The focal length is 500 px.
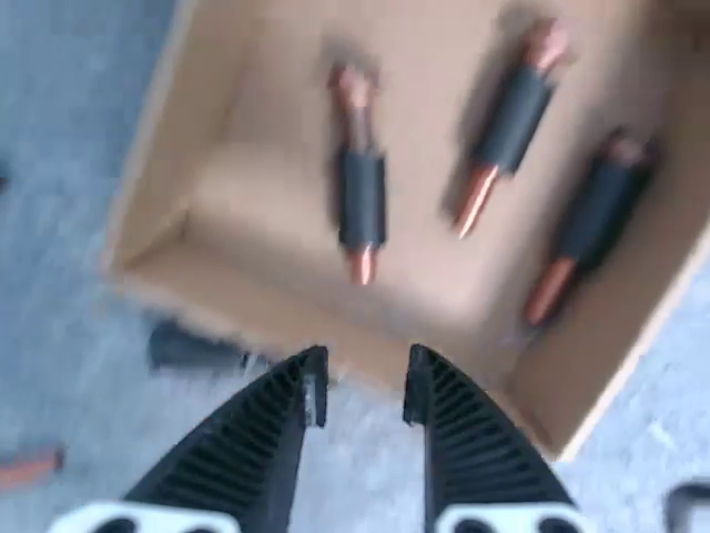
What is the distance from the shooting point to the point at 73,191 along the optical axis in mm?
188

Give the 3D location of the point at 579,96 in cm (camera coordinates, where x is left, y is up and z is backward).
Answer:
(-7.5, 6.1, -17.9)

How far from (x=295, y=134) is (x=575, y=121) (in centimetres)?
10.1

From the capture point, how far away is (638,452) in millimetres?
216

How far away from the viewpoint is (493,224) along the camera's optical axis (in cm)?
19.0

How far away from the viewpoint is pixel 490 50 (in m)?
0.176

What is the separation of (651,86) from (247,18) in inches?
5.56

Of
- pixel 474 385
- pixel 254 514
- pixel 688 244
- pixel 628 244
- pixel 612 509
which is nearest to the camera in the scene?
pixel 254 514

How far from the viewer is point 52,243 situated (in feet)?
0.634

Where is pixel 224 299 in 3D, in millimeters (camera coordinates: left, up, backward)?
(47, -11, -163)

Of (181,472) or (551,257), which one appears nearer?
(181,472)

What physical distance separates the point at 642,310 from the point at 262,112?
0.464 ft

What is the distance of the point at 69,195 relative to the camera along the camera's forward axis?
0.189 m

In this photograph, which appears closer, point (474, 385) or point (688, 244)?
point (474, 385)

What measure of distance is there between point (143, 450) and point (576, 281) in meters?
0.191

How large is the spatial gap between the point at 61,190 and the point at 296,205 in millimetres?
88

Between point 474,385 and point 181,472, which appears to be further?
point 474,385

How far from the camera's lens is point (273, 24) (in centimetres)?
17.4

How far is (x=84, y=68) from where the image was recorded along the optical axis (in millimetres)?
178

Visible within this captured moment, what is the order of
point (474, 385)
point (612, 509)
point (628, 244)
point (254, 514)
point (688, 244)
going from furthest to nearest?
point (612, 509) > point (628, 244) > point (688, 244) > point (474, 385) > point (254, 514)

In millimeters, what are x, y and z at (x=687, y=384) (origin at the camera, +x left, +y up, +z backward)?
(-132, -49, -208)

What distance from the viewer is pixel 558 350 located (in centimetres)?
18.1

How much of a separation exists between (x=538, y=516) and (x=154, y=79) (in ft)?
0.588
